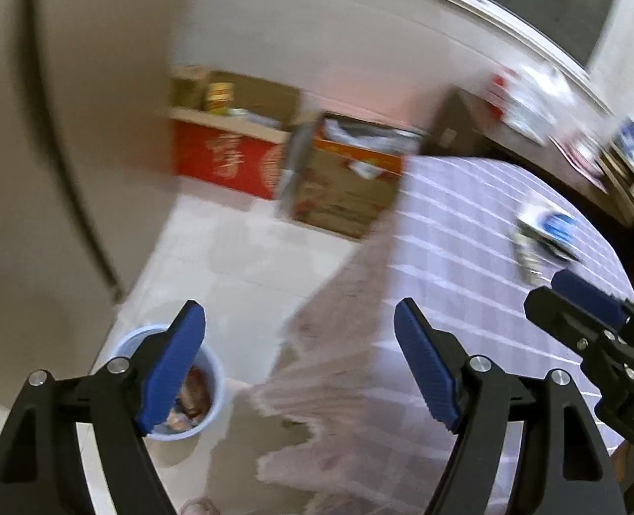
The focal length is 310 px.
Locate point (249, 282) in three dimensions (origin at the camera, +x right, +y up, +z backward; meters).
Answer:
(-0.225, -0.087, -1.010)

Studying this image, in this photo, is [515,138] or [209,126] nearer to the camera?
[515,138]

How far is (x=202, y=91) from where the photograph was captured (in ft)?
3.042

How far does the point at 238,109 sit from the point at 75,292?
3.090ft

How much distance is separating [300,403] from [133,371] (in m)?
0.334

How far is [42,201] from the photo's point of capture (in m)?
0.370

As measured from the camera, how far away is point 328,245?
118.7 cm

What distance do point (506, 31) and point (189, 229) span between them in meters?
1.398

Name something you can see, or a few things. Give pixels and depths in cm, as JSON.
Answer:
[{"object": "dark sideboard", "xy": [515, 142], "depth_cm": 72.7}, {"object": "light blue bin", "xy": [203, 394], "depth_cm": 70.8}, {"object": "cardboard box", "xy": [347, 181], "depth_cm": 102.0}, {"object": "wrapper", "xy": [551, 228], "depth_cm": 30.7}, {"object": "red box", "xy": [228, 161], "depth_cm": 109.6}]

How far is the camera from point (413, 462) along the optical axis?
16.7 centimetres

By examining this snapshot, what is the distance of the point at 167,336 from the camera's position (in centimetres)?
8.8

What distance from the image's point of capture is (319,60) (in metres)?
0.959

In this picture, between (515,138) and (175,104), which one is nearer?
(515,138)

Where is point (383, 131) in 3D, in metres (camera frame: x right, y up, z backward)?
(0.229, 0.421, -0.959)

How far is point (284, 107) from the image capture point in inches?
43.49

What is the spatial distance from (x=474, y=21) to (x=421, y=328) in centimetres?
116.3

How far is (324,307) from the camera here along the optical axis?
43.0 cm
